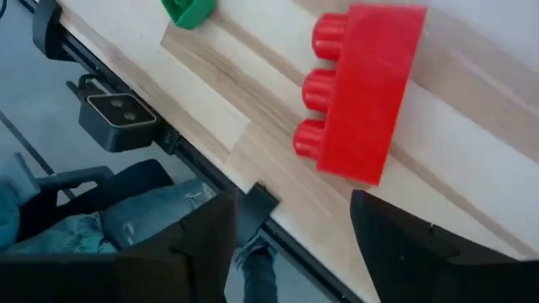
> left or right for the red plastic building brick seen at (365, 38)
right
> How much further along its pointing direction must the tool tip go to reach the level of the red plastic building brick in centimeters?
approx. 6.0 cm
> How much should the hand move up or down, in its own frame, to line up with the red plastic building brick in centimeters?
6.1 cm up
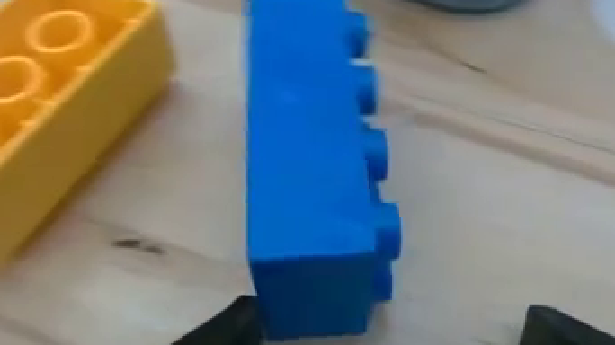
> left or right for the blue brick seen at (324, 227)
left
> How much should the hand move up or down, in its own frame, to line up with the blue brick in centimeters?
2.8 cm up
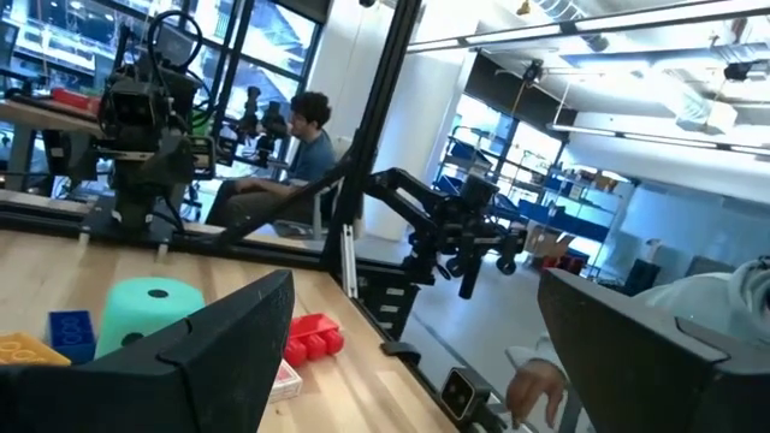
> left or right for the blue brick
left
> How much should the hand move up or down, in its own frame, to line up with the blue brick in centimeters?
16.7 cm down
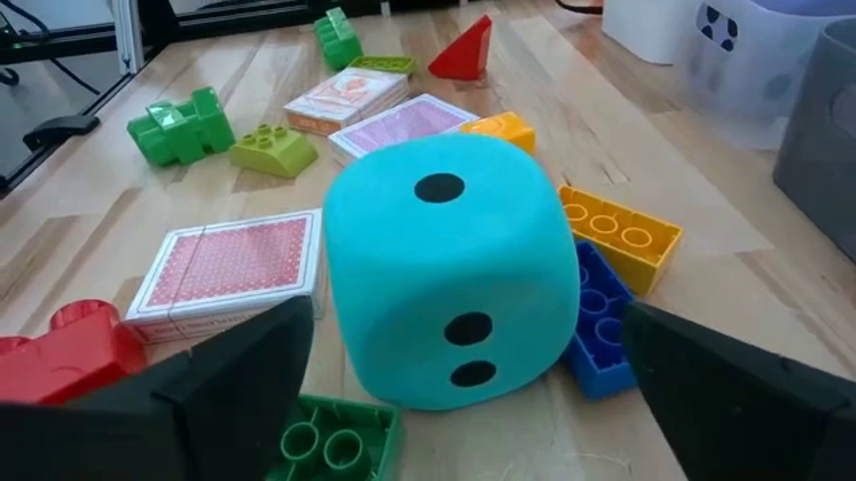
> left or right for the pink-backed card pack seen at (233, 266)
left
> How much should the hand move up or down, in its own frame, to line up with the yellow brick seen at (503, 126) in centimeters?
2.8 cm up
